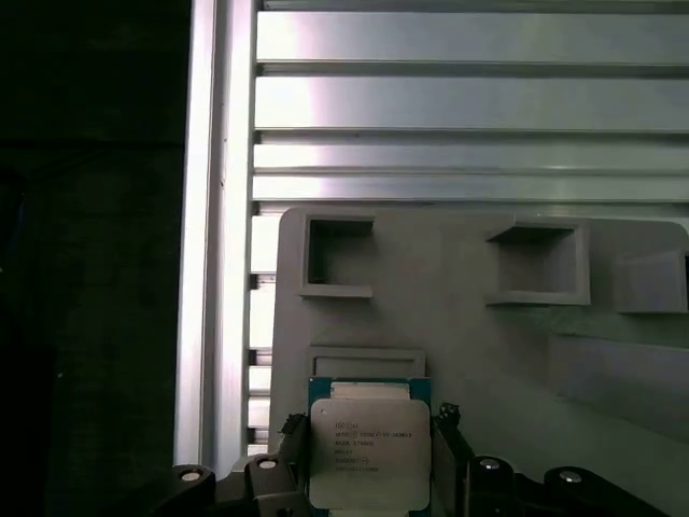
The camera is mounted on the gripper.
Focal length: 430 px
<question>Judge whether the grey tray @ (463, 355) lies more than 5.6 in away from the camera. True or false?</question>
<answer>True</answer>
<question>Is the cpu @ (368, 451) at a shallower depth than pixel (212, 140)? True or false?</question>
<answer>True</answer>
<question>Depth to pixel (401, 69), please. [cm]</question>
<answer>24.1 cm</answer>
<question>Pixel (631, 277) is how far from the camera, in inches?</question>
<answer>8.2 in</answer>
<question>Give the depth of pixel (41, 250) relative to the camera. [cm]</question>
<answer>107.3 cm</answer>
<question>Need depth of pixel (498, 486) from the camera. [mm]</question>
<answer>102 mm</answer>
